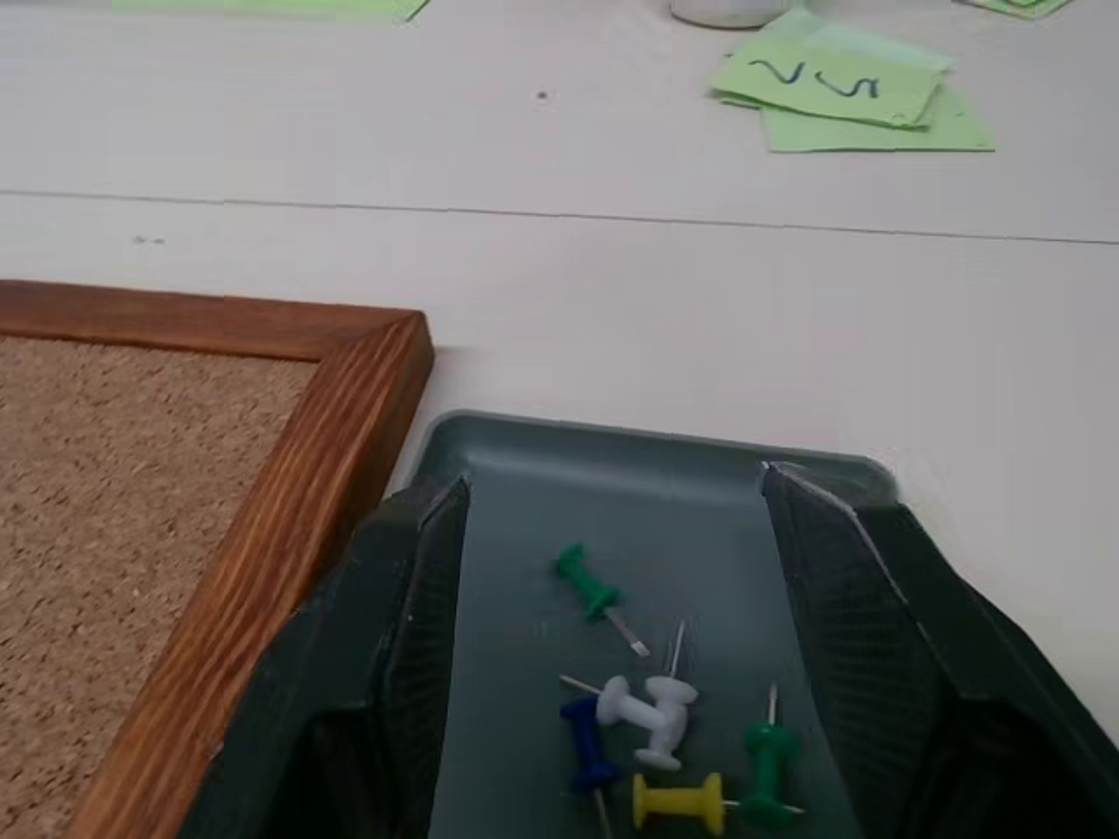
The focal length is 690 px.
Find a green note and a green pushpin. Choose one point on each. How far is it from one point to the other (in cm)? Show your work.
Green note: at (787, 74), depth: about 27.2 cm
Green pushpin: at (600, 598), depth: about 13.0 cm
Difference in the image plane: about 19.4 cm
Depth difference = 27.2 - 13.0 = 14.2 cm
Total distance = sqrt(difference in the image plane^2 + depth difference^2) = sqrt(19.4^2 + 14.2^2) = 24.0 cm
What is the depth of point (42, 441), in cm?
14.6
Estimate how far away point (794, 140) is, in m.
0.243
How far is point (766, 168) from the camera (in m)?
0.233
